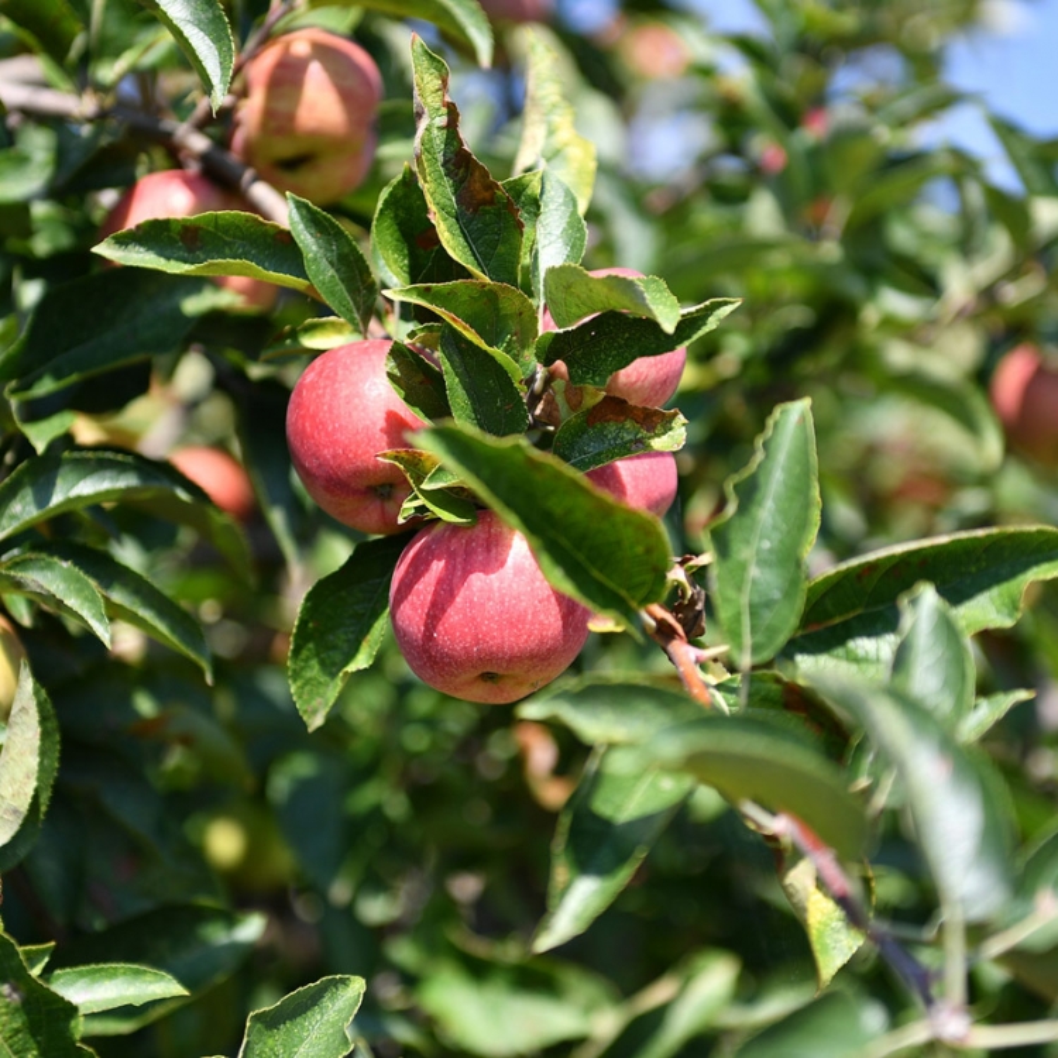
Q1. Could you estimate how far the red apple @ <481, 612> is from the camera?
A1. approx. 64.5cm

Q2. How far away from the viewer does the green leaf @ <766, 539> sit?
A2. approx. 63.6cm

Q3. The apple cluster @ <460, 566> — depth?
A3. approx. 64.9cm

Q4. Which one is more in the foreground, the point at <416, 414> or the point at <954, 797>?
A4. the point at <954, 797>

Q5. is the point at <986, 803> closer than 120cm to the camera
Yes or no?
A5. yes

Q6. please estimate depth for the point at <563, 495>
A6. approx. 59.0cm

